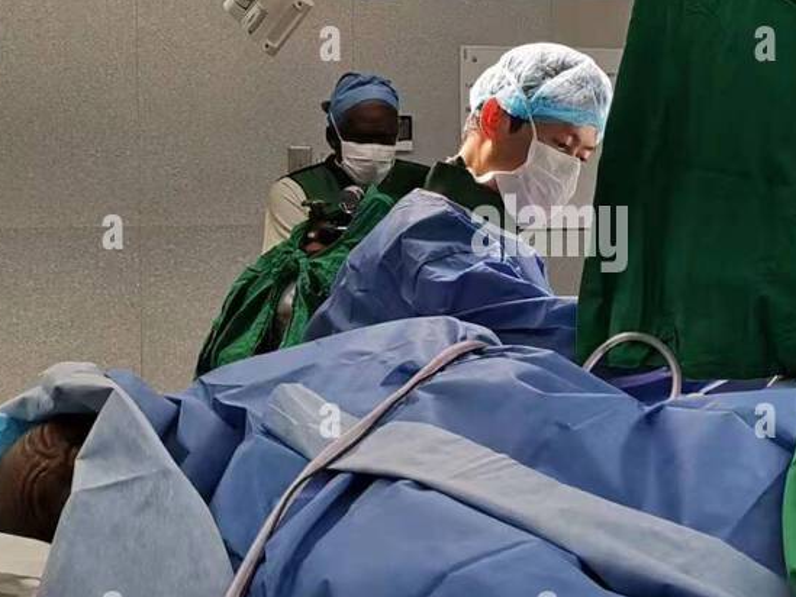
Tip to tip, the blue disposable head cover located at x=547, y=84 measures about 0.31m.
